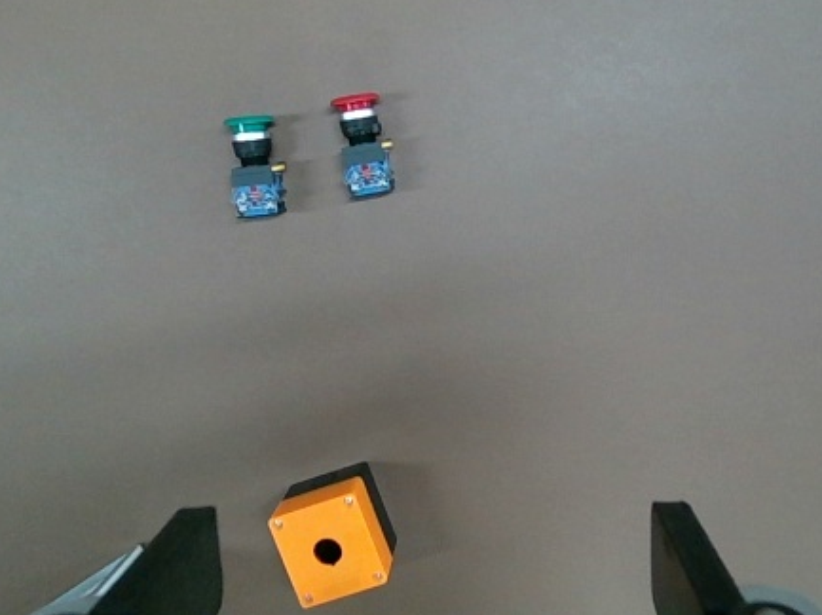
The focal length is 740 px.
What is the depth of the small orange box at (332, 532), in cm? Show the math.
True size: about 9.6 cm
Edge pixels: (314, 478), (352, 593)
Size in the image = sqrt((352 - 314)^2 + (593 - 478)^2) = 121 px
Distance = focal length * true size / size in the image = 740 * 9.6 / 121 = 58.7 cm
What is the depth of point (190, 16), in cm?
57.8
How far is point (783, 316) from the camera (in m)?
0.603
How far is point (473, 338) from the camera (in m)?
0.607
